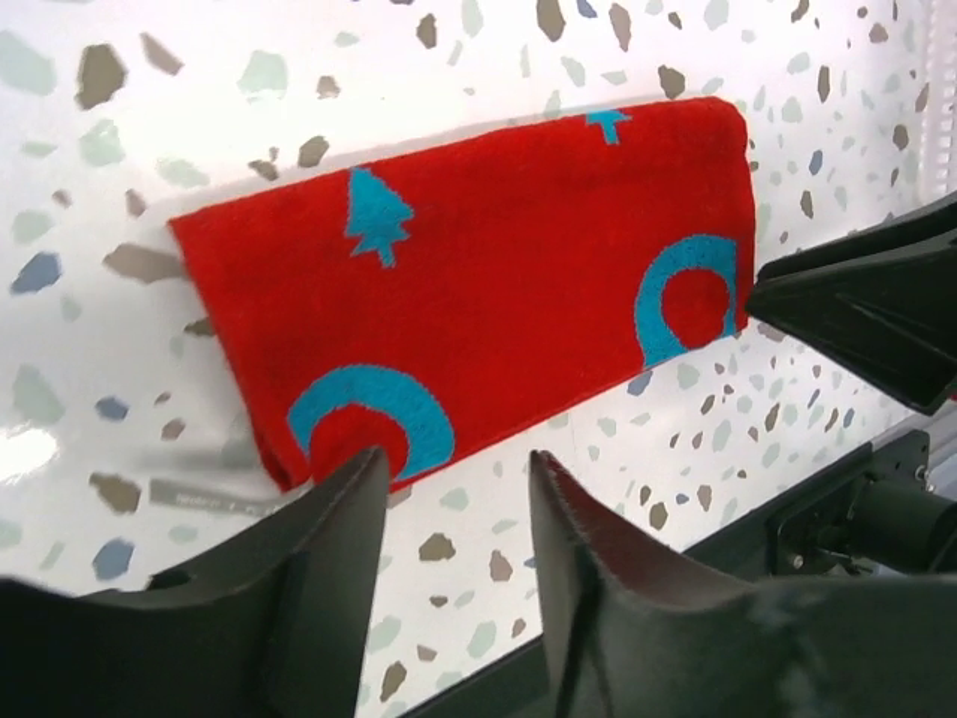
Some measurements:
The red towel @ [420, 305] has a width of 0.12 meters.
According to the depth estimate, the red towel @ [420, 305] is 0.23 meters from the camera.
